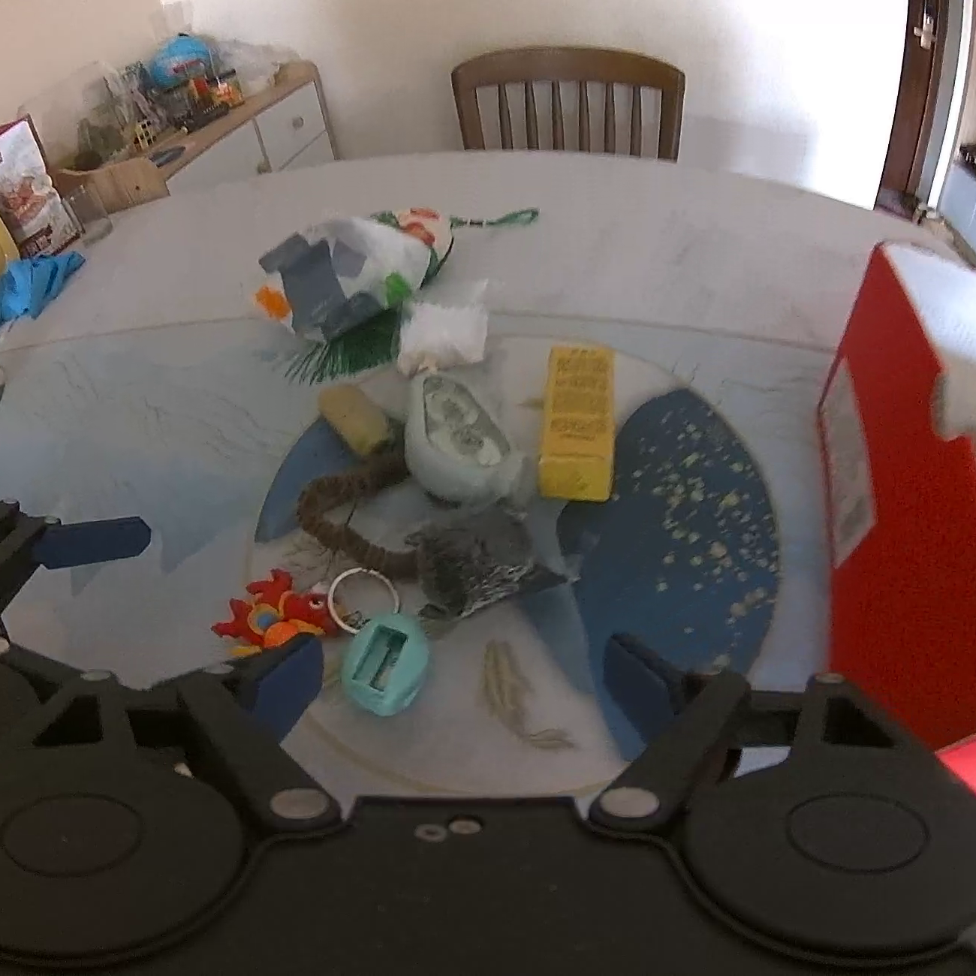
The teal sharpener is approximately 0.031 meters in width.
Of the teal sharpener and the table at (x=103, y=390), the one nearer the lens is the teal sharpener.
